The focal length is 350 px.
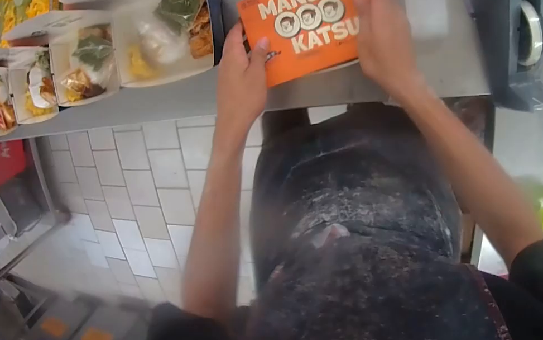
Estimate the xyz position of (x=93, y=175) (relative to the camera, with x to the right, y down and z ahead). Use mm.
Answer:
(-939, 54, 1629)

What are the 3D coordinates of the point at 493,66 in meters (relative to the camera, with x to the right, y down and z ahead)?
(0.310, -0.142, 0.395)

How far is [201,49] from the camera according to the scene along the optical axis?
0.48 m

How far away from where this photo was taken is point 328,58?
42.2 cm

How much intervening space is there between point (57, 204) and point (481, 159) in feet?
6.55

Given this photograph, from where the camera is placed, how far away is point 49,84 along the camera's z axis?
55.1 cm

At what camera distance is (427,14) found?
36.8cm

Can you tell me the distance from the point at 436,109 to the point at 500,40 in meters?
0.16

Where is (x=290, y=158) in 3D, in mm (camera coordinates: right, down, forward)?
(32, -19, 581)

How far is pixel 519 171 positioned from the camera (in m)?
0.50

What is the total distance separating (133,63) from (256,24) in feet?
0.78

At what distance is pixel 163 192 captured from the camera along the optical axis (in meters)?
1.61

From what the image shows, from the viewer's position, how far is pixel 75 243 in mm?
1732

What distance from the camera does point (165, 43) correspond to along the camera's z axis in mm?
477

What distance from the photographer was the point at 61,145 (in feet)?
5.17
